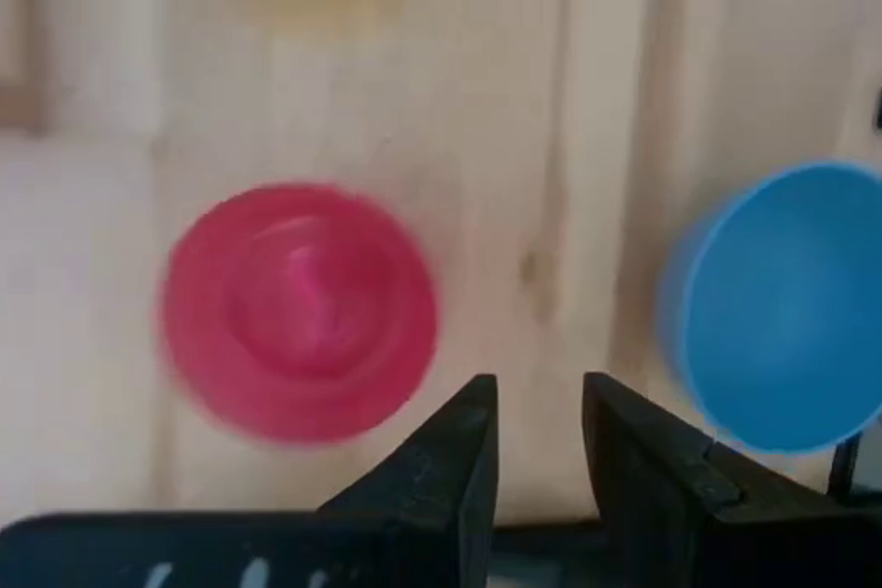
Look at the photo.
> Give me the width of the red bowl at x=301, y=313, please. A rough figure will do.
14 centimeters or so.
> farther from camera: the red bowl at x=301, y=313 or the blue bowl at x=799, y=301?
The more distant is the blue bowl.
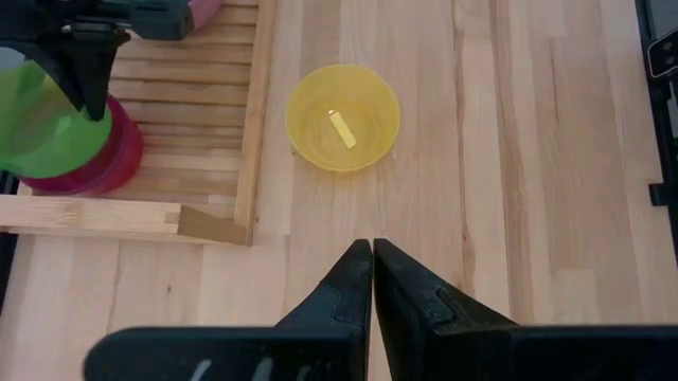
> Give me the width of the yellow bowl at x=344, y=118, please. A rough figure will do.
12 centimeters or so.
